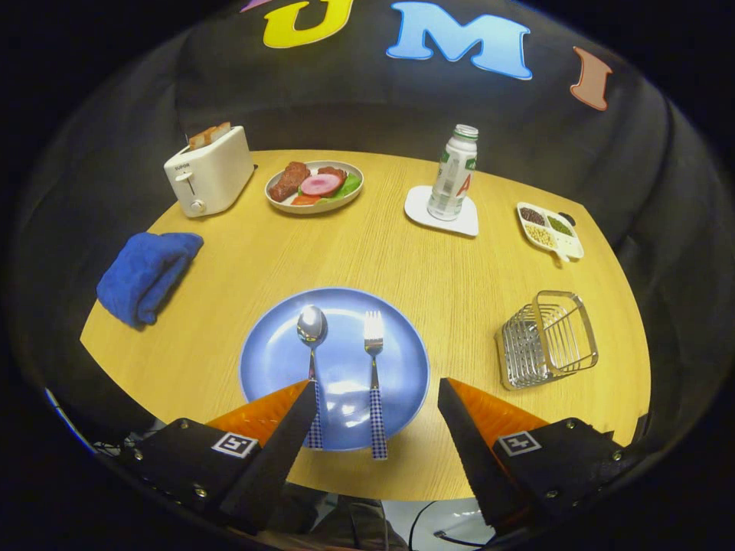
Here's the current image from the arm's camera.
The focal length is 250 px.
How far from the camera would you say the spoon at [311, 330] is? Say it as you would aloud.
twenty-eight centimetres
Which is farther away in this picture, the white toaster at [207, 169] or the fork at [373, 349]?
the white toaster
As seen in the photo, which lies farther from the camera: the blue plate at [276, 360] or the bottle at [454, 174]?
the bottle
What is the depth value of the spot at [196, 295]? Say it as you would aloud.
thirty-three centimetres
Of the two, the spot at [589, 272] and the spot at [559, 151], which is closest to the camera?
the spot at [589, 272]
How far apart are the bottle at [454, 174] and the spot at [344, 187] in real space, point to point? Say it as you would aloud.
twenty-three centimetres
